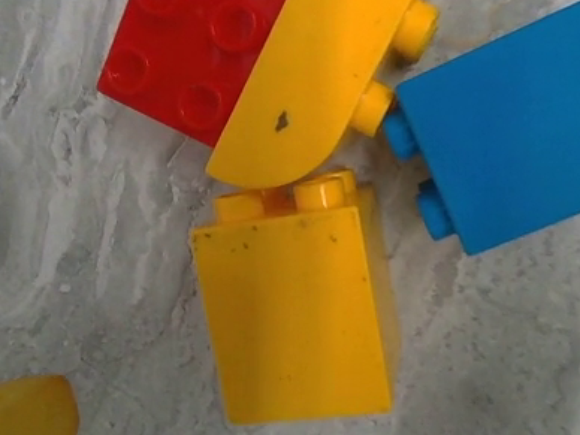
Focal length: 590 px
Q: If you subtract the horizontal image position of the blue block at pixel <547, 121> from that of the yellow block at pixel <295, 314>, measured from the left edge, is the result positive?
A. no
B. yes
A: A
Q: Suppose a bug flipped the camera feed horizontally. Would the yellow block at pixel <295, 314> then show up to the left or right of the blue block at pixel <547, 121>?
A. left
B. right
A: B
